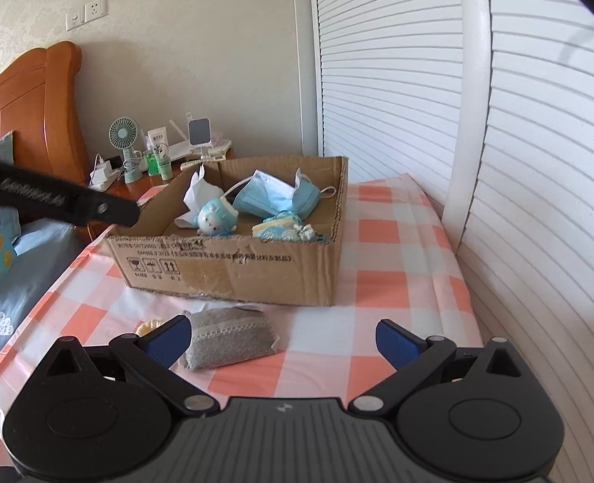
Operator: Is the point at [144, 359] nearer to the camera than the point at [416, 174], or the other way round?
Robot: The point at [144, 359].
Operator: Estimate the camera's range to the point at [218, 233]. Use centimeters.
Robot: 34.4 centimeters.
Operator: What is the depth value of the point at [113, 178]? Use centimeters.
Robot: 80.9 centimeters.
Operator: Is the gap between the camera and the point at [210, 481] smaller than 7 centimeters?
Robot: Yes.
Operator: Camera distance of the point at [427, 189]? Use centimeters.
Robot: 50.4 centimeters.
